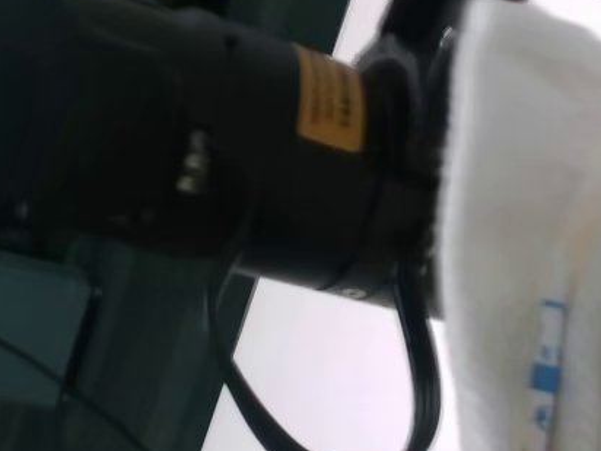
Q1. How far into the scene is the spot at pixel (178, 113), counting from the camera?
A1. 16.3 cm

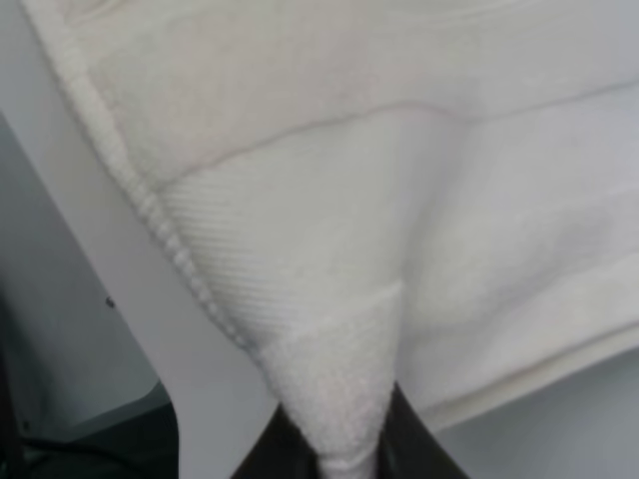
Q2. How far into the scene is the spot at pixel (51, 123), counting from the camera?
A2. 22.1 cm

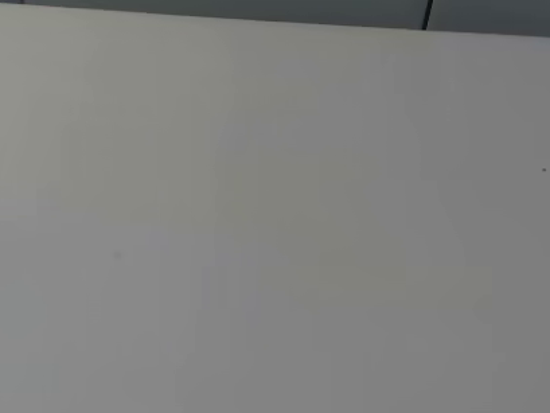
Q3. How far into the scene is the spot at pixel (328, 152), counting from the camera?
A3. 53.2 cm

